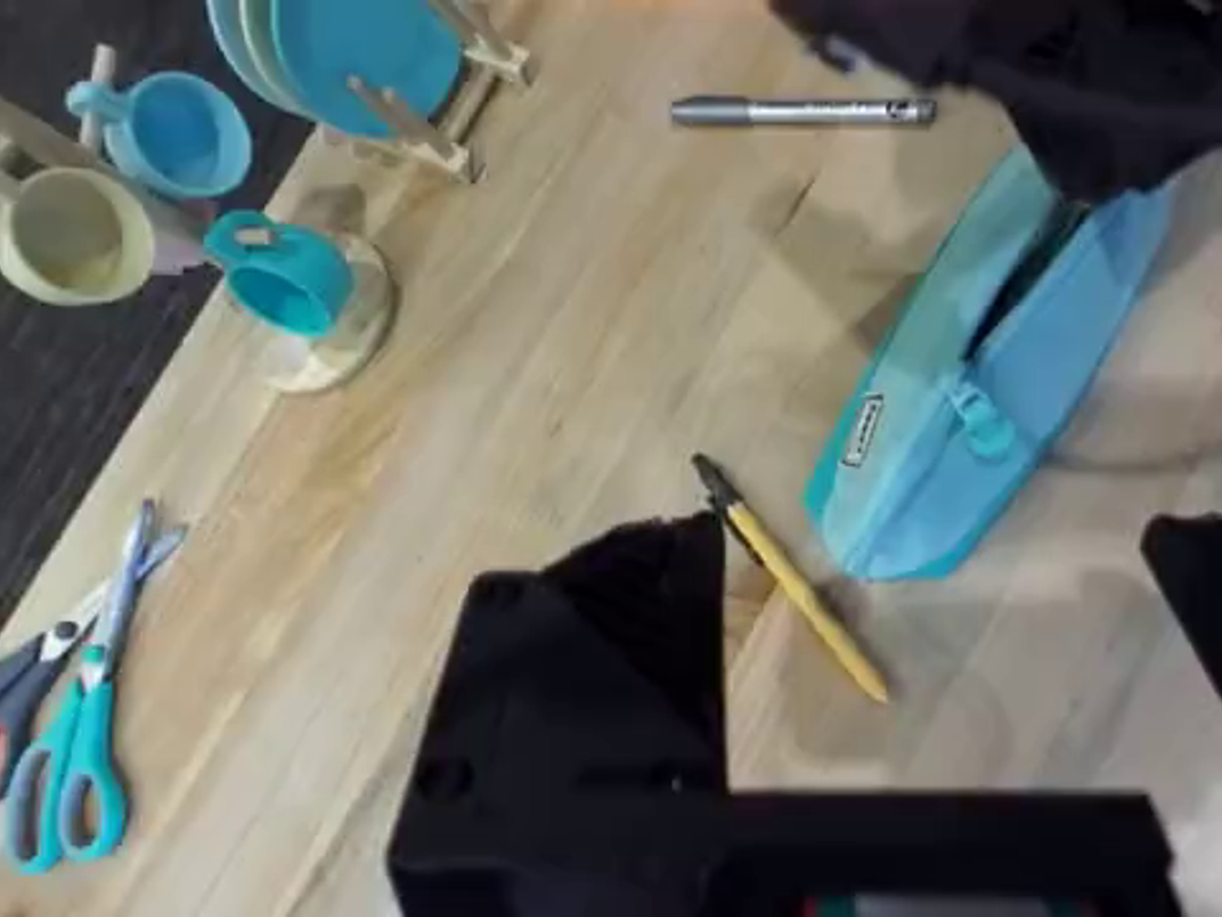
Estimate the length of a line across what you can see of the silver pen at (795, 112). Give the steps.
Physical span ≈ 14.2 cm
Edges: (670, 112), (935, 112)
Apparent span = 935 - 670 = 265 px
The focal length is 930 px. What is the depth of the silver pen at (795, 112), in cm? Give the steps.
Depth = focal length × physical span / apparent span = 930 × 14.2 / 265 = 49.8 cm
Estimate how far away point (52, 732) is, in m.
0.53
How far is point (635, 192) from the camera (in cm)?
51.2
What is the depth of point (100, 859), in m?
0.51
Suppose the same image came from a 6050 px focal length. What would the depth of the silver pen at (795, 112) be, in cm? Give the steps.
Depth = focal length × physical span / apparent span = 6050 × 14.2 / 265 = 324.2 cm
